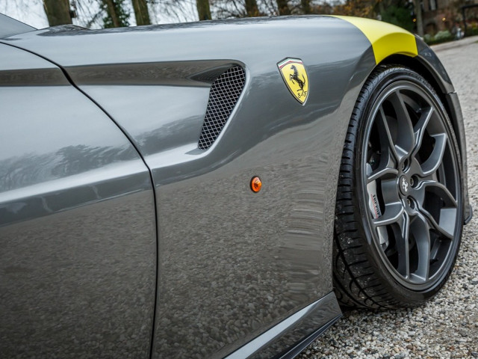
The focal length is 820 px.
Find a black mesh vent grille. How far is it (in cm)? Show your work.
Location: (221, 104)
Edge pixels: (202, 149), (237, 66)
Apparent size = sqrt((237 - 202)**2 + (149 - 66)**2) = 90 px
Real size ~ 21.2 cm
Depth = focal length * real size / apparent size = 820 * 21.2 / 90 = 193.2 cm
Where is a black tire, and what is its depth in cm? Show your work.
Location: (398, 184)
Edge pixels: (389, 307), (405, 67)
Apparent size = sqrt((405 - 389)**2 + (307 - 67)**2) = 241 px
Real size ~ 71.6 cm
Depth = focal length * real size / apparent size = 820 * 71.6 / 241 = 243.6 cm
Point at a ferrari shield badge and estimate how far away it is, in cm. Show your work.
Location: (295, 78)
Edge pixels: (287, 58), (305, 102)
Apparent size = sqrt((305 - 287)**2 + (102 - 58)**2) = 48 px
Real size ~ 11.8 cm
Depth = focal length * real size / apparent size = 820 * 11.8 / 48 = 201.6 cm
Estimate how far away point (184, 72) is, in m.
1.90
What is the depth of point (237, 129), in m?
1.91
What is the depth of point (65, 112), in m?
1.73
